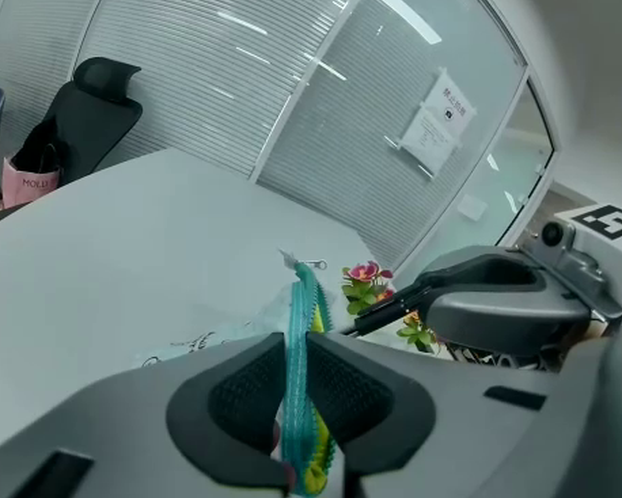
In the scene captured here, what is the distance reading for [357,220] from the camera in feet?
3.662

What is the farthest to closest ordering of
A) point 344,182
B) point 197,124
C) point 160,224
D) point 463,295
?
1. point 344,182
2. point 197,124
3. point 160,224
4. point 463,295

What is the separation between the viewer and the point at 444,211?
1.181 metres

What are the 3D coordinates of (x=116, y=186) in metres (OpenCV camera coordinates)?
(-0.454, -0.141, 0.347)

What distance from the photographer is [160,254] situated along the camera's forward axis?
0.304 meters

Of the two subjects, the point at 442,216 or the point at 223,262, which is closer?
the point at 223,262

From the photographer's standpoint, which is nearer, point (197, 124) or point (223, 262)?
point (223, 262)

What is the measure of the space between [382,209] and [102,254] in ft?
3.802

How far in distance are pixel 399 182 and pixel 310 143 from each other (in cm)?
53.0

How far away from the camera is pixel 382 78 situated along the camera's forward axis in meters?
0.736

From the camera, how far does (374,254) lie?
1270mm

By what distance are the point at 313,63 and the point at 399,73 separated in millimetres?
418

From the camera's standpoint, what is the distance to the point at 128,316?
0.199 metres

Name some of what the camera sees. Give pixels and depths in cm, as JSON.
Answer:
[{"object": "pen", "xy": [383, 311], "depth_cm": 11.0}]

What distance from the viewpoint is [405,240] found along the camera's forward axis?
4.138 feet

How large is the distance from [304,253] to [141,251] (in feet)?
1.358

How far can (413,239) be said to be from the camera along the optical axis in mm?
1267

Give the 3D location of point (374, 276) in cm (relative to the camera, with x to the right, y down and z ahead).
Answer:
(11.7, 5.1, 37.5)
